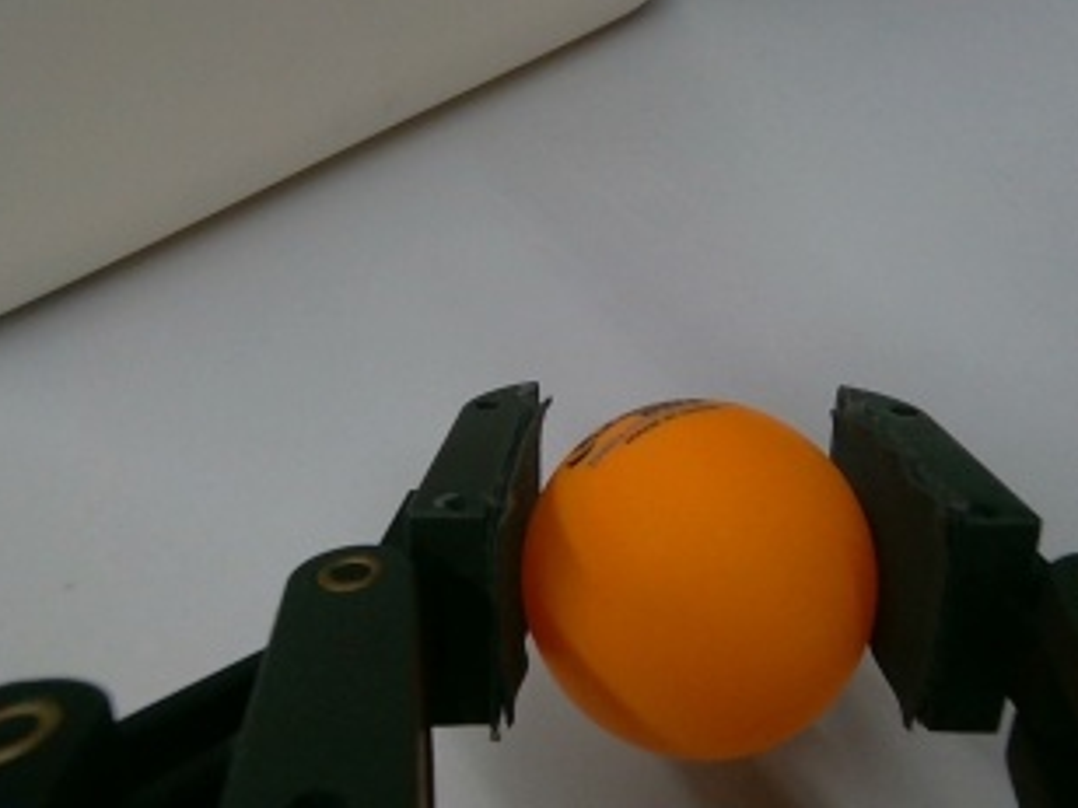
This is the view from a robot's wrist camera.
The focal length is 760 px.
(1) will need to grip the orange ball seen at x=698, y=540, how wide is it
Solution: Approximately 1.4 inches.
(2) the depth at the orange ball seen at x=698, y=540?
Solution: Approximately 2.7 inches.
